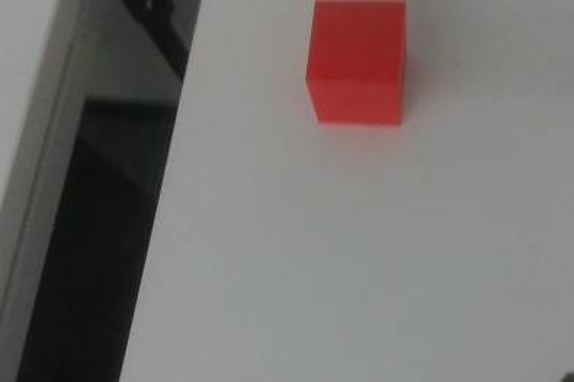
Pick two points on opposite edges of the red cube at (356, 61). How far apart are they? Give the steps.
Physical size ≈ 5.0 cm
Edges: (308, 59), (404, 63)
Size in pixels = sqrt((404 - 308)^2 + (63 - 59)^2) = 96 px
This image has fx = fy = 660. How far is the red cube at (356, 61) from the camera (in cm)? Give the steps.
Distance = focal length * physical size / size in pixels = 660 * 5.0 / 96 = 34.4 cm
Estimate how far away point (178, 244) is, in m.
0.381
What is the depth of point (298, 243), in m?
0.372
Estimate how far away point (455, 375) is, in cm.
34.3
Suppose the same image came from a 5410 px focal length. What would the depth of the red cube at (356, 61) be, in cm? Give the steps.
Distance = focal length * physical size / size in pixels = 5410 * 5.0 / 96 = 281.8 cm
